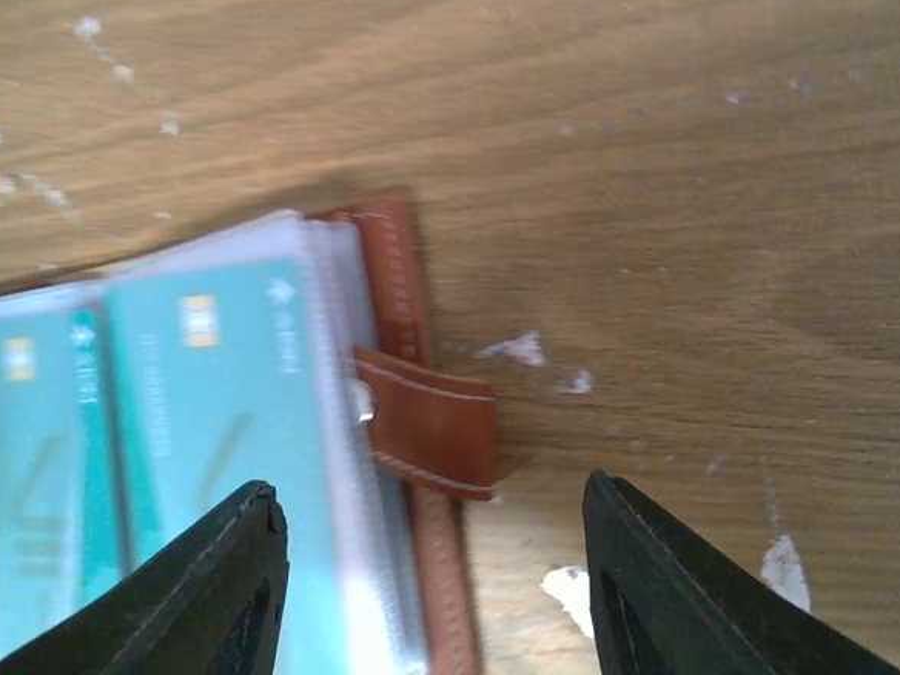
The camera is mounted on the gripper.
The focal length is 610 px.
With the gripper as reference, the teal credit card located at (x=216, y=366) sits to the left.
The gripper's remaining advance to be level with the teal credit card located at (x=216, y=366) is 3.5 centimetres.
